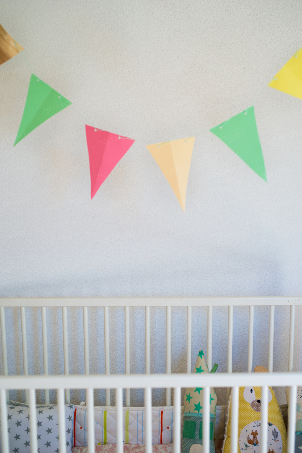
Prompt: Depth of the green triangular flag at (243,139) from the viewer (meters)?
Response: 1.205 meters

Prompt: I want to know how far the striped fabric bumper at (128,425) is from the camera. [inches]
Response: 49.5 inches

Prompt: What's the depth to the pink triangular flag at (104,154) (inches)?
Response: 48.8 inches

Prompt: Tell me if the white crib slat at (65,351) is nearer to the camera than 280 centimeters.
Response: yes

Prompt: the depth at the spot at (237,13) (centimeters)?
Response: 132.1 centimeters

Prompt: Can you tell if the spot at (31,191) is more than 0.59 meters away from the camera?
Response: yes

